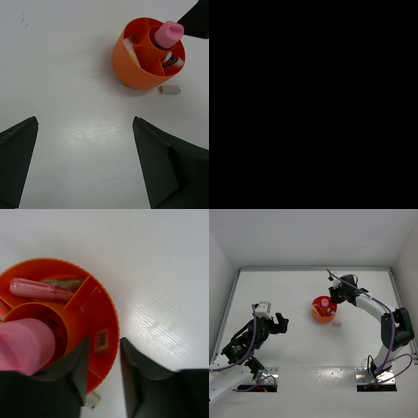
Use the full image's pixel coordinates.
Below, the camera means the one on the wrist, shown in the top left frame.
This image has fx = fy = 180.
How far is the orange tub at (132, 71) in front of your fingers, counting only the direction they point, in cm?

~19.6 centimetres

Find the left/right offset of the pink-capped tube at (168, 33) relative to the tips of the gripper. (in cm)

14.3 centimetres right

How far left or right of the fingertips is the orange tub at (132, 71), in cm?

9.0 centimetres right

